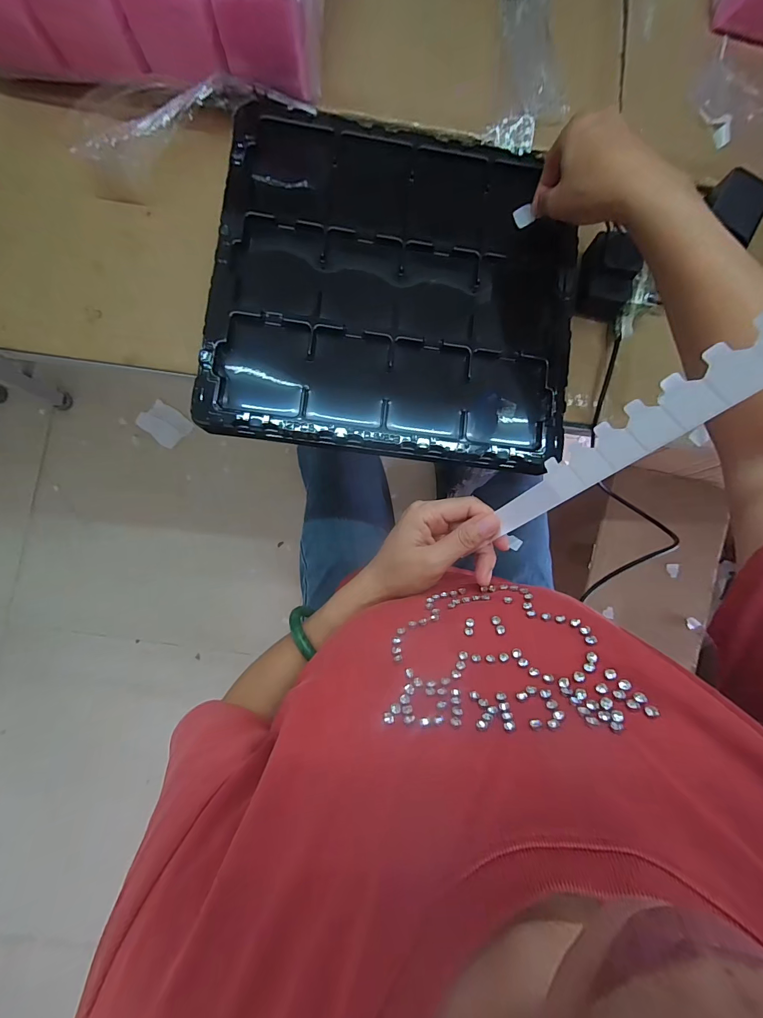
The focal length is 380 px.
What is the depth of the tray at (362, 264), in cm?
39.6
